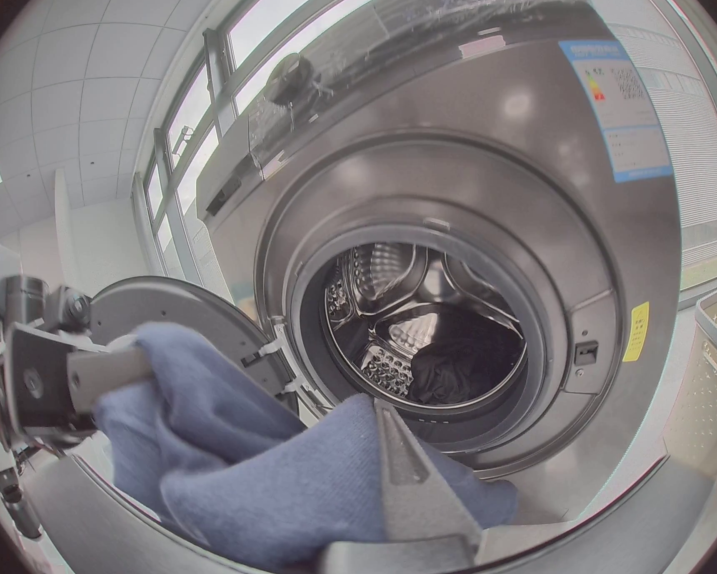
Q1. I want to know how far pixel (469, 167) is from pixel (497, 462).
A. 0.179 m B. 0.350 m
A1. B.

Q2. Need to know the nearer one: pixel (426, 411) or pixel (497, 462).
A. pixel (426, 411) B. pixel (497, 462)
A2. B.

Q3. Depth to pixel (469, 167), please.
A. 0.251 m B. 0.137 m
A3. B.

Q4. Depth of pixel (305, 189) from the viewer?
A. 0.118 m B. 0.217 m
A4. B.

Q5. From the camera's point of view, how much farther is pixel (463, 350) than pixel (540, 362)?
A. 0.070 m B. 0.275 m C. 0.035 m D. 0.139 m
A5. B.

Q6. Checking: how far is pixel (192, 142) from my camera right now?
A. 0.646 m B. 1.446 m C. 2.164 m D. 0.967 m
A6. B.

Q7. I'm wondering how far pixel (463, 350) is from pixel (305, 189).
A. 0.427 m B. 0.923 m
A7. A.

